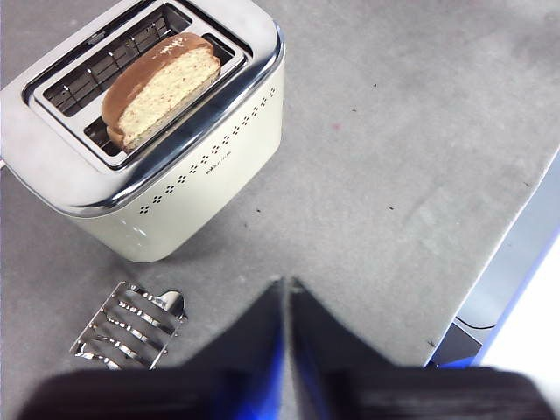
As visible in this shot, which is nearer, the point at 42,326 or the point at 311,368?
the point at 311,368

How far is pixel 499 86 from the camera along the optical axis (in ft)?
1.869

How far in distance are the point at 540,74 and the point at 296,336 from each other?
2.103ft

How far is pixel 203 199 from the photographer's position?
1.343 feet

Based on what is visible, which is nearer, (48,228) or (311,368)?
(311,368)

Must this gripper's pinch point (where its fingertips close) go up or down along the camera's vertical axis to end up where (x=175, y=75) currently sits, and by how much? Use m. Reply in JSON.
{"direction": "up", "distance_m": 0.131}

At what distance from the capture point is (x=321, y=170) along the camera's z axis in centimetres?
51.7

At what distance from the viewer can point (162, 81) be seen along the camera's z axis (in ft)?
0.993

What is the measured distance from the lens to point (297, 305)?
0.108 metres

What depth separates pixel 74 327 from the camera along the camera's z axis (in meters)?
0.439

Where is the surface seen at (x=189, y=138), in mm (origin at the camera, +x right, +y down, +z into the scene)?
(-79, -59, 324)

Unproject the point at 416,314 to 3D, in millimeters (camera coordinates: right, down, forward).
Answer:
(148, 118, 452)

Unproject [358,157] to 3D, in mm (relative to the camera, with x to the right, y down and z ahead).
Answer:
(95, -70, 525)

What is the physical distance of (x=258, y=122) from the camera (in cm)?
40.0

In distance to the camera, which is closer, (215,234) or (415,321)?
(415,321)

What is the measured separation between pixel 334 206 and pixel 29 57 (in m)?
0.480

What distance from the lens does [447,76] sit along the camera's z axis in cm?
57.5

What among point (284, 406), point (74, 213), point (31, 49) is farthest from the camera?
point (31, 49)

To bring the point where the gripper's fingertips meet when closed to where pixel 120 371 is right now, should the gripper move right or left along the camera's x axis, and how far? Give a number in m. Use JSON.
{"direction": "left", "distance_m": 0.024}

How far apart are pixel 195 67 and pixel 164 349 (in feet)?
0.962

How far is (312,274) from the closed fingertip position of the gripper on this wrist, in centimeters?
33.9

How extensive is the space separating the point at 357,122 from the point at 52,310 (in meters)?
0.437

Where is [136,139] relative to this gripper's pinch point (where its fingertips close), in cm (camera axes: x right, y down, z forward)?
(-11.9, -8.3, 18.4)

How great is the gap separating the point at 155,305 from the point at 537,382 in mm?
423

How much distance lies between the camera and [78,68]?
0.349 metres

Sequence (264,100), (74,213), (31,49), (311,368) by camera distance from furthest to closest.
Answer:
(31,49)
(264,100)
(74,213)
(311,368)

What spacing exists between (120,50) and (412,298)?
39.9 centimetres
